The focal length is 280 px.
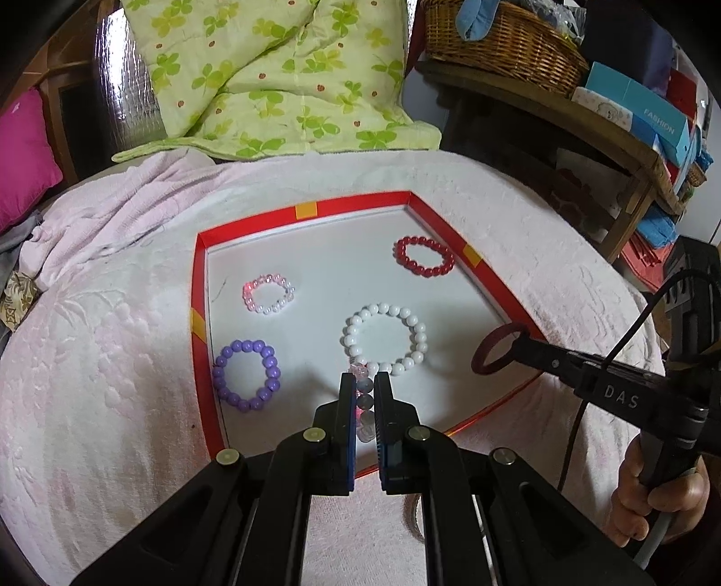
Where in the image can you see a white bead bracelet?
(385, 339)

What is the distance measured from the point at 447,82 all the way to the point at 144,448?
1.03 meters

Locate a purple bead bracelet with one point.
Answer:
[246, 375]

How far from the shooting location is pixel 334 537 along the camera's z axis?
0.13m

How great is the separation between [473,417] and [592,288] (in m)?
0.32

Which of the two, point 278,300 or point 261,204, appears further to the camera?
point 261,204

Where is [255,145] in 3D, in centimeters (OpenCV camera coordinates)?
(-22.6, -35.3, 49.2)

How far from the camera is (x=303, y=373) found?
19.6 cm

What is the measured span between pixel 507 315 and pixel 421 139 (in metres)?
0.52

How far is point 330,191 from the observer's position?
38.4cm

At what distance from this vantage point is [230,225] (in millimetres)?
266

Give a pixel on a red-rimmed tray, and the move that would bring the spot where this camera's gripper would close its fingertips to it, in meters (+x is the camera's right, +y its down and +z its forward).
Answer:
[201, 289], offset (-0.145, -0.054, 0.093)

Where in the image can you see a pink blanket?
(99, 361)

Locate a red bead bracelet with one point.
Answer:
[424,263]

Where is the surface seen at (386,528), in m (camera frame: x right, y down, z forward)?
(0.016, 0.138, 0.135)

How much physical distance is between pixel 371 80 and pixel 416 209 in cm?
57.6

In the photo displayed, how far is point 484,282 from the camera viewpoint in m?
0.26

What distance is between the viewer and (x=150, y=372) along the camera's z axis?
0.18m

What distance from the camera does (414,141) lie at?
1.817ft

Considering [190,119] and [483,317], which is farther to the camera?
[190,119]

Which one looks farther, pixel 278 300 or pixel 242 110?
pixel 242 110

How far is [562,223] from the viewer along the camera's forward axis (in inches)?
17.10
